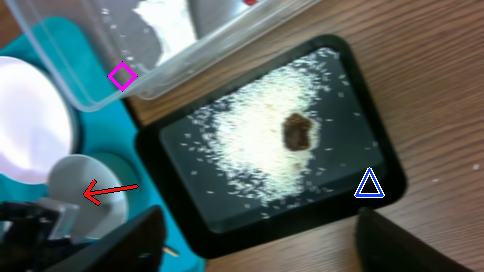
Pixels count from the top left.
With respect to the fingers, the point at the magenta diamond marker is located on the left.
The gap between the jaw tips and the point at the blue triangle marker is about 26 cm.
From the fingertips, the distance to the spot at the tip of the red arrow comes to 39 cm.
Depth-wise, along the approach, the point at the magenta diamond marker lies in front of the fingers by 26 cm.
